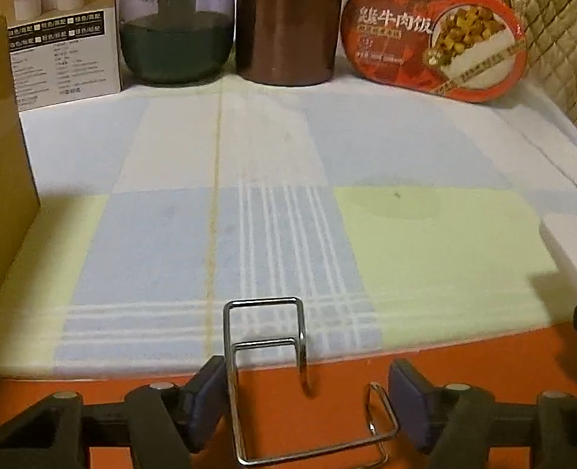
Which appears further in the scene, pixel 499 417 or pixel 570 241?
pixel 570 241

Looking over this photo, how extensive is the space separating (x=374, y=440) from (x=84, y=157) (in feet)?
0.94

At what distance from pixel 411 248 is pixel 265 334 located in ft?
0.34

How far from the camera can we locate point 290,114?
0.39m

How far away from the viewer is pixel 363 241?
0.822ft

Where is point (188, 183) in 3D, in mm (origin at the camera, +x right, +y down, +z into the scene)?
(-67, -34, 290)

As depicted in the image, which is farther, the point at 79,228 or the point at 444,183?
the point at 444,183

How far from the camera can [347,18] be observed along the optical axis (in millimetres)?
456

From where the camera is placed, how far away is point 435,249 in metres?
0.25

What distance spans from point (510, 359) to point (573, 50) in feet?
1.81

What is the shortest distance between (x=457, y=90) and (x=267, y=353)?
15.33 inches

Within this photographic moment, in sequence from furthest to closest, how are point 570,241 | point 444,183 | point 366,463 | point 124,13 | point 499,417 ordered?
1. point 124,13
2. point 444,183
3. point 570,241
4. point 366,463
5. point 499,417

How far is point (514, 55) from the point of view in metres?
0.42

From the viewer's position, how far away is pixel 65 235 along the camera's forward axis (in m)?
0.24

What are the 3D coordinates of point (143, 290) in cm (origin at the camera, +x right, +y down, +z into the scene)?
(-7.2, 2.7, 21.1)

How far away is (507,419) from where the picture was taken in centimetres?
8.6

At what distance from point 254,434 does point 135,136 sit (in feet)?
0.88

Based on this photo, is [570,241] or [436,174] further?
[436,174]

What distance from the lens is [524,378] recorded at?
0.579ft

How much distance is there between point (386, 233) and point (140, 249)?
0.14 metres

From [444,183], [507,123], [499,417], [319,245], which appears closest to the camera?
[499,417]

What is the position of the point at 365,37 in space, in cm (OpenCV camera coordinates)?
(8.3, -22.0, 45.7)

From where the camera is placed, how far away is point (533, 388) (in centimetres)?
17.2
